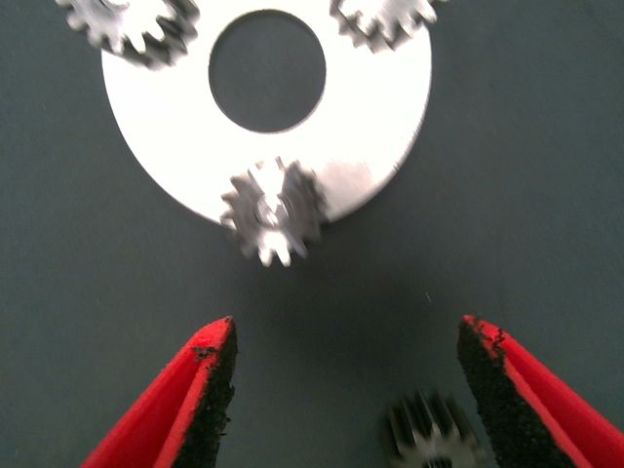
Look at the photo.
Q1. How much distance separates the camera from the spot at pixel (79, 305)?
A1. It's roughly 18.8 cm from the lens.

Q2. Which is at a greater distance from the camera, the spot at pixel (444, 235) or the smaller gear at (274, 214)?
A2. The spot at pixel (444, 235).

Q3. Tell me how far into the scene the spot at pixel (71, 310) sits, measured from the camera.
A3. Around 18.8 cm.

